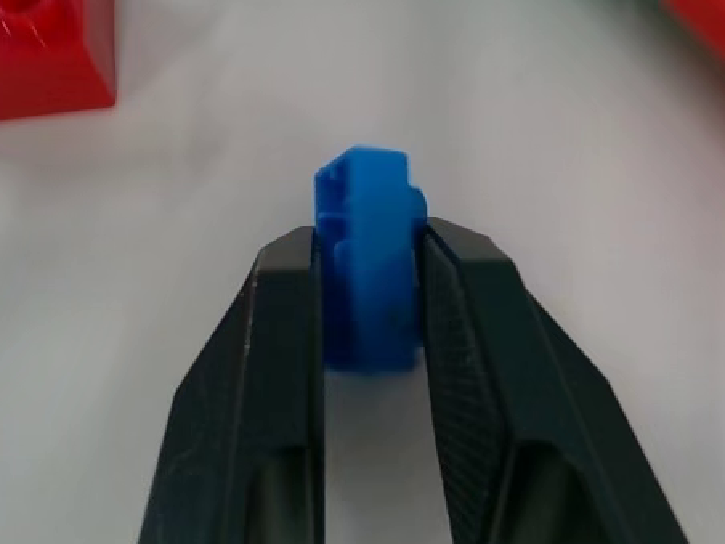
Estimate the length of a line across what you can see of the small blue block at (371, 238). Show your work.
Physical size ≈ 3.2 cm
Endpoints: (371, 148), (371, 374)
Size in pixels = 374 - 148 = 226 px
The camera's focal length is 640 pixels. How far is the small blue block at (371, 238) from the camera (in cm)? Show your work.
Depth = focal length · physical size / size in pixels = 640 · 3.2 / 226 = 9.1 cm
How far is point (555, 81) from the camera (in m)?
0.12
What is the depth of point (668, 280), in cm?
10.4
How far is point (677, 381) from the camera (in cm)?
9.8
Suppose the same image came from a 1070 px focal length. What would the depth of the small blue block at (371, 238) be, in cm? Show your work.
Depth = focal length · physical size / size in pixels = 1070 · 3.2 / 226 = 15.2 cm
